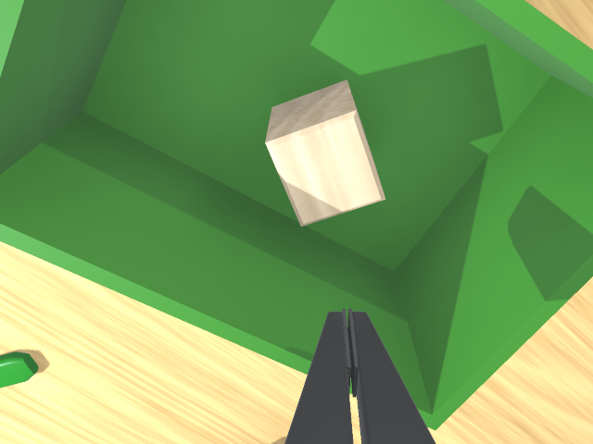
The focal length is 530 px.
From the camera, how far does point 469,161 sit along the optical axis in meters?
0.22

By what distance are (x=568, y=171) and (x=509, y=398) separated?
0.17 meters

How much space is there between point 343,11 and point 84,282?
16.9 centimetres

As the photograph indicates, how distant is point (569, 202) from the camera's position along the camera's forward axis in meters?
0.16

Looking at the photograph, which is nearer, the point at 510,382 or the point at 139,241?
the point at 139,241

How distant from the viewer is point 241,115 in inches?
8.19

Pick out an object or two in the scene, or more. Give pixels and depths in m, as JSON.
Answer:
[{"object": "bin", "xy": [207, 215], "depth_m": 0.195}, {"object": "block", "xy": [322, 154], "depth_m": 0.169}]

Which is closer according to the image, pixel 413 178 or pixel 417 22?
pixel 417 22

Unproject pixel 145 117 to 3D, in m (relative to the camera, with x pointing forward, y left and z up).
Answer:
(0.209, 0.059, 0.042)

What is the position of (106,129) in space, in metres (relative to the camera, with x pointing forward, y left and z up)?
(0.207, 0.074, 0.036)

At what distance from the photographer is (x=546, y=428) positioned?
0.968 ft

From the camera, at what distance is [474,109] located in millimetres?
205

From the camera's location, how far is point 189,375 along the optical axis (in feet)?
0.91

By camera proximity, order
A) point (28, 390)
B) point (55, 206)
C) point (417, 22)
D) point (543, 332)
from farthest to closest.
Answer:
point (28, 390) > point (543, 332) > point (417, 22) > point (55, 206)

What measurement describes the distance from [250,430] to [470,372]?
0.17 m

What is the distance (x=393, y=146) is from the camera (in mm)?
213

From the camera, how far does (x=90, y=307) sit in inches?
10.17
